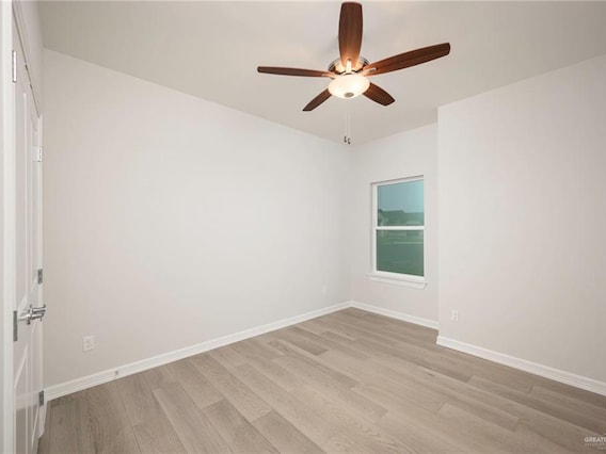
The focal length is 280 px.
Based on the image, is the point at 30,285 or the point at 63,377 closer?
the point at 30,285

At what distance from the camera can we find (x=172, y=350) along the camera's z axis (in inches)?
108

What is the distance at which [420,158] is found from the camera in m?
3.80

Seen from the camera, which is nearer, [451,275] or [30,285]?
[30,285]

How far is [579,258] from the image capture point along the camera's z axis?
2.33 meters

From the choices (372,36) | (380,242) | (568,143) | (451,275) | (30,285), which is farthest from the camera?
(380,242)

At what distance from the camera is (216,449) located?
1670 millimetres

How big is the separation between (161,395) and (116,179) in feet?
6.08

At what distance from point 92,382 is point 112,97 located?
2.43m

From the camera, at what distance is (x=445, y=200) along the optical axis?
3.15 m

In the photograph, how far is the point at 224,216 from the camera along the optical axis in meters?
3.17

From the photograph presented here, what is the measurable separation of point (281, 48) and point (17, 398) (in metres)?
2.47

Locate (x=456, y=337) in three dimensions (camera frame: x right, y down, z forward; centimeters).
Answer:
(170, 122, 304)

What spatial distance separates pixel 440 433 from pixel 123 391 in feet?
7.83

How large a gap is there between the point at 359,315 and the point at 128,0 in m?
4.19

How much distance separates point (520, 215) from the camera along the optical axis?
2.64 m

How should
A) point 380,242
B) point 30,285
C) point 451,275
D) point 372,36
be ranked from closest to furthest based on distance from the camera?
point 30,285
point 372,36
point 451,275
point 380,242

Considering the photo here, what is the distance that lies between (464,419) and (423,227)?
2450 millimetres

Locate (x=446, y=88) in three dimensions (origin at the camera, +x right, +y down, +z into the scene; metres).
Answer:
(1.44, -1.38, 2.75)

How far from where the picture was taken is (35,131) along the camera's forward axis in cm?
173

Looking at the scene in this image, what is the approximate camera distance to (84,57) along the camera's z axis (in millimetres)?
2234

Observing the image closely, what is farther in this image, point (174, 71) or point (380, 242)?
point (380, 242)

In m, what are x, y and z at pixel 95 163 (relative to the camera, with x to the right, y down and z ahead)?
(-1.75, -0.54, 2.33)
